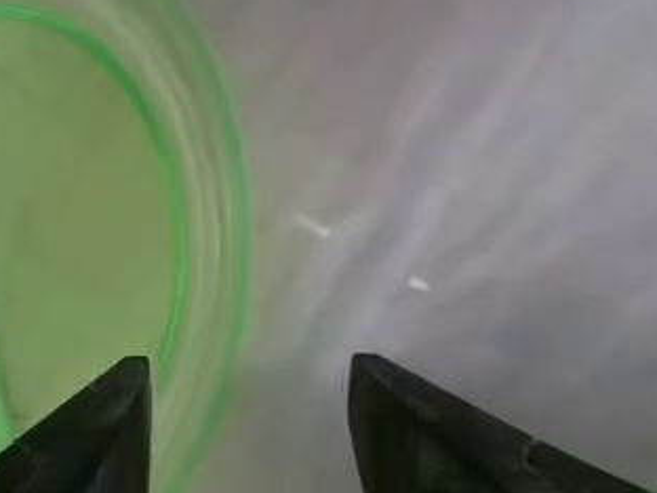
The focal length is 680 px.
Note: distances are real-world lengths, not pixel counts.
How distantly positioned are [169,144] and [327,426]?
65 millimetres

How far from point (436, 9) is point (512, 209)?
0.040 meters

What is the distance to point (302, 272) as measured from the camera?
131 millimetres

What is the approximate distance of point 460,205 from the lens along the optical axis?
128mm

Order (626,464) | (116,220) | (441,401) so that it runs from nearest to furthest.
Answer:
(441,401)
(626,464)
(116,220)

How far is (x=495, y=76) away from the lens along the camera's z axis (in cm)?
13.0

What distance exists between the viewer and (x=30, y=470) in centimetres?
6.2

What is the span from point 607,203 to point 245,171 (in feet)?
0.209

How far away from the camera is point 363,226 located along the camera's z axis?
13.0 centimetres

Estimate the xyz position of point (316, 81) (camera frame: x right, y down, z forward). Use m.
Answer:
(-0.003, -0.032, 0.137)

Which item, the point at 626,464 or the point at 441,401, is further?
the point at 626,464

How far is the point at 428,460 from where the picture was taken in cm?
8.2

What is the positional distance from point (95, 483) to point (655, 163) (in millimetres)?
102

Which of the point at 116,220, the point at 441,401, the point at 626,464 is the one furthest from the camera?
the point at 116,220

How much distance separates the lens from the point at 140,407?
8.4cm

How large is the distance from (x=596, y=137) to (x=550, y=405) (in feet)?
0.149

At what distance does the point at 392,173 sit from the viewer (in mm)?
131

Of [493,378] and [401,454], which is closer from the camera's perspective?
[401,454]

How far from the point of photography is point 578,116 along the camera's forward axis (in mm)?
126

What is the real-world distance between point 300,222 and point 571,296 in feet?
0.158

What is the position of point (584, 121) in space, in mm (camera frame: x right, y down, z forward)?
(42, -21, 126)

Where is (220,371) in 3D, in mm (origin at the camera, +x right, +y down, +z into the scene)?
(-21, 24, 131)

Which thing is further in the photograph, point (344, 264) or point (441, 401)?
point (344, 264)
